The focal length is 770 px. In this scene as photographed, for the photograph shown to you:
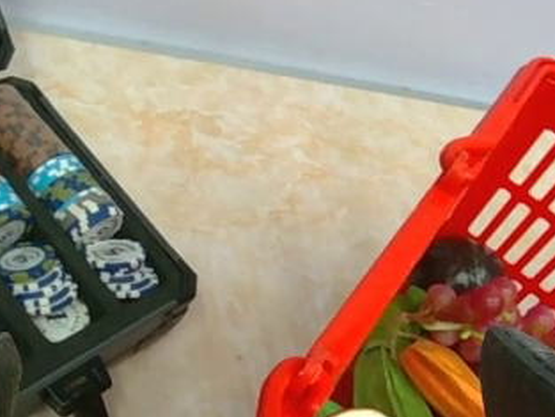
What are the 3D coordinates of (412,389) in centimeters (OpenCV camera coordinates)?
(7.7, 10.4, 43.9)

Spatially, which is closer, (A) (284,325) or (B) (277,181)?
(A) (284,325)

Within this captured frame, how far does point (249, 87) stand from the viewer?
72.0cm

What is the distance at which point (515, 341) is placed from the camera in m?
0.136

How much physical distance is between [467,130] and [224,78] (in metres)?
0.271

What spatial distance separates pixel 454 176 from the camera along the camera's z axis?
1.142ft

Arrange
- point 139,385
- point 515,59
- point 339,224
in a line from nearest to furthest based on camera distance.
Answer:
point 139,385 < point 339,224 < point 515,59

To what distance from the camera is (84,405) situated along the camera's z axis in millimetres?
432

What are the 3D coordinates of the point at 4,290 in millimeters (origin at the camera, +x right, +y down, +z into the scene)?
(-159, 48, 439)

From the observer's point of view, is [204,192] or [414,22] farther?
[414,22]

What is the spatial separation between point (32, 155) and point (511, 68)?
0.572m

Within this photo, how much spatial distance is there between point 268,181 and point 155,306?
21.1 centimetres

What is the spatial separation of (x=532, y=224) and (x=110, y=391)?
0.955ft

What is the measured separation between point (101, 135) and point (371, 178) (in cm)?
24.7

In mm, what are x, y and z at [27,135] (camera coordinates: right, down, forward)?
(-163, -47, 495)

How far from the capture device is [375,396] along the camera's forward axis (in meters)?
0.431

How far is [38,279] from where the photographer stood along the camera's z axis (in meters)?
0.450

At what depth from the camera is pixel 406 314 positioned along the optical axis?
460 mm

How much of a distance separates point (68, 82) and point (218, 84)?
14.0 cm

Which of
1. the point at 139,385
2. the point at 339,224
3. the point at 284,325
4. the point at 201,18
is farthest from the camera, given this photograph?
the point at 201,18

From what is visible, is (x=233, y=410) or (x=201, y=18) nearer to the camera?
(x=233, y=410)

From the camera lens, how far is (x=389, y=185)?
71.4cm

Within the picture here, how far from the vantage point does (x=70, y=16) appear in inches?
27.08
